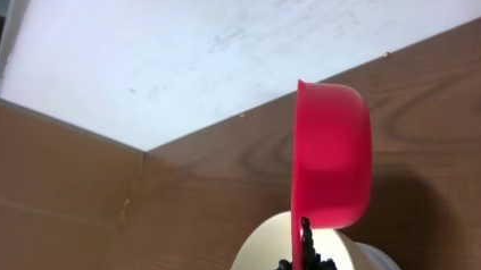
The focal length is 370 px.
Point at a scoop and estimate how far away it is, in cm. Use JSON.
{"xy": [333, 145], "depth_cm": 10.6}
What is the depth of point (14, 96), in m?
0.81
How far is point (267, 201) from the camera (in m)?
0.54
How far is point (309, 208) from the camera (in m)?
0.10
